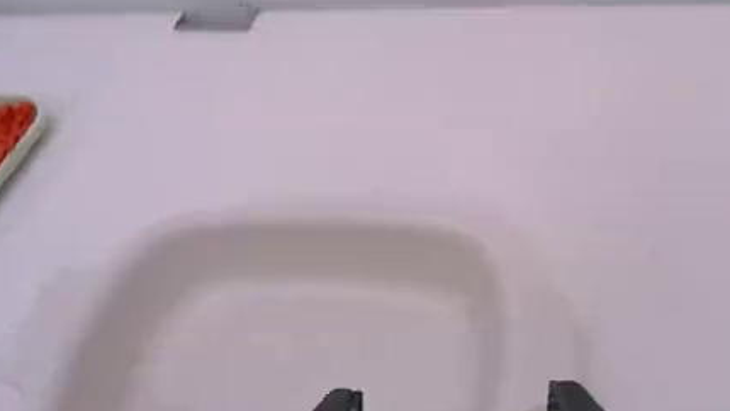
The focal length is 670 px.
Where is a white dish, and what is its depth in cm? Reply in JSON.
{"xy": [192, 355], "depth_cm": 31.4}
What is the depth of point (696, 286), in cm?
33.4
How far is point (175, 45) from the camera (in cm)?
52.3
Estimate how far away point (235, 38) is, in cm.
52.8
